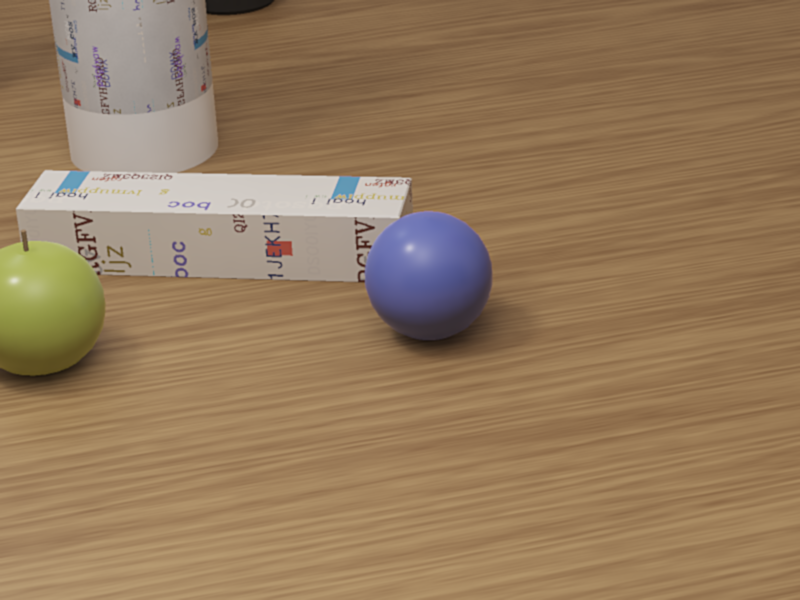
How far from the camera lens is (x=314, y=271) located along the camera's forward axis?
0.920m

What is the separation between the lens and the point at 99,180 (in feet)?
3.124

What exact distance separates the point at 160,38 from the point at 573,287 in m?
0.282

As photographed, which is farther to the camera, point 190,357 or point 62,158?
point 62,158

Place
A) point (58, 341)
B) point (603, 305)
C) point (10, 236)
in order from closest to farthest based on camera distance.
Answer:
1. point (58, 341)
2. point (603, 305)
3. point (10, 236)

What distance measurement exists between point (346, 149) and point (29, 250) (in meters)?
0.285

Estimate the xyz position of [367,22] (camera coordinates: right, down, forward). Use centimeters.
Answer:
(-2.3, -19.4, 126.7)

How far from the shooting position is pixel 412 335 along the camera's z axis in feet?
2.787

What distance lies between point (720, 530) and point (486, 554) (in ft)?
0.309

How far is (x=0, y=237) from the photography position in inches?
38.74

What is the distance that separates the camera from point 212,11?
1289 mm

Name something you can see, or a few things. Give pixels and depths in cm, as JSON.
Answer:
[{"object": "box", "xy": [216, 222], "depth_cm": 91.4}]

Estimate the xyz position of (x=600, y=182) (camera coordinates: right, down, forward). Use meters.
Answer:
(0.112, -0.066, 1.016)

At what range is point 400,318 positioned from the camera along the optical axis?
2.754 ft

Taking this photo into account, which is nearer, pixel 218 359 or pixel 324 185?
pixel 218 359

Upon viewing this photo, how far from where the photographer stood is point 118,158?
3.414 ft

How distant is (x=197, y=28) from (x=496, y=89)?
212mm

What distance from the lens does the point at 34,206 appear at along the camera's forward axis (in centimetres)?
92.7
